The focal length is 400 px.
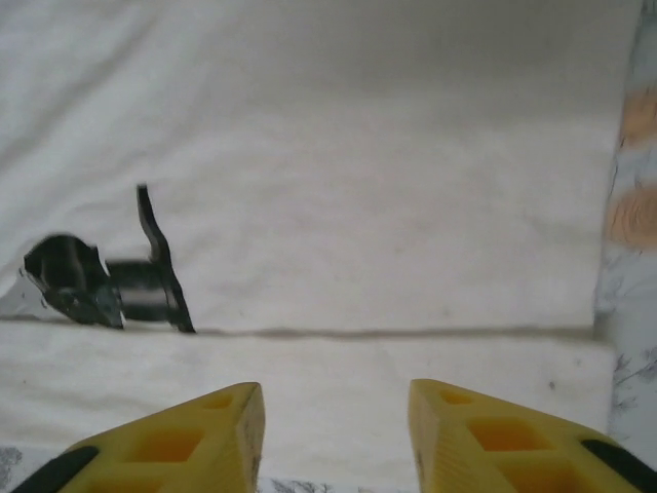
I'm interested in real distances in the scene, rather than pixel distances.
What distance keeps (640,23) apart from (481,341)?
0.444 feet

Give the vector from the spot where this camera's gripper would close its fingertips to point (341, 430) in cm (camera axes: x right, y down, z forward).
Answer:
(0.4, 6.7, 12.9)

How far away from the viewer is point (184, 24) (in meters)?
0.172

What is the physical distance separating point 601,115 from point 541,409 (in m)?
0.134

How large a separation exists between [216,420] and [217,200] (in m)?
0.139

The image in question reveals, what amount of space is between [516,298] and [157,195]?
17.8 centimetres

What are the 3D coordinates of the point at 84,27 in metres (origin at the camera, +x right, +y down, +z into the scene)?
(-0.113, -0.101, 0.182)

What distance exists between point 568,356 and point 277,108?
17.0cm

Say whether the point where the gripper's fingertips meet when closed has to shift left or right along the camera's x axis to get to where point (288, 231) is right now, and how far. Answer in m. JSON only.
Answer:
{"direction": "left", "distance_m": 0.021}

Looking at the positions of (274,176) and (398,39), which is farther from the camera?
(274,176)

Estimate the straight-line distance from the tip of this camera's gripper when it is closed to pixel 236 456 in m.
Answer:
0.029

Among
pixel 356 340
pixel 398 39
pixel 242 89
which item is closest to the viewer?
pixel 398 39

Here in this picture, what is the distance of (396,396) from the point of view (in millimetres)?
206

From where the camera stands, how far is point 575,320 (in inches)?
6.82

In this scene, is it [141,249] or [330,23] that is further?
[141,249]

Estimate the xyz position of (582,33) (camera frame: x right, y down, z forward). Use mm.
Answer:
(89, -76, 141)

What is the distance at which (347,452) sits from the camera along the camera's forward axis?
22.6cm

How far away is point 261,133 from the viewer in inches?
7.05

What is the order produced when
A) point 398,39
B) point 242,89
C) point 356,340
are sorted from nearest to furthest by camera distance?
point 398,39, point 242,89, point 356,340

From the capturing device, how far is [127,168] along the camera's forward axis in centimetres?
20.1

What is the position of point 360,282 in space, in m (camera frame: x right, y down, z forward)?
(0.014, 0.017, 0.191)

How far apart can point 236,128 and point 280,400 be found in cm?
14.7

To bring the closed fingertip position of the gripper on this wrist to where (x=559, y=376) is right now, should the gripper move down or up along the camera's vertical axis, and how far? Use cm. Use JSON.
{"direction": "down", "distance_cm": 2.4}

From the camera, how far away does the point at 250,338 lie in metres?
0.216

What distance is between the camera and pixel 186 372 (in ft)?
0.769

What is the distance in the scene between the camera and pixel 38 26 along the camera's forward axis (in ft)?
0.614

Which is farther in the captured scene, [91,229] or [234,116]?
[91,229]
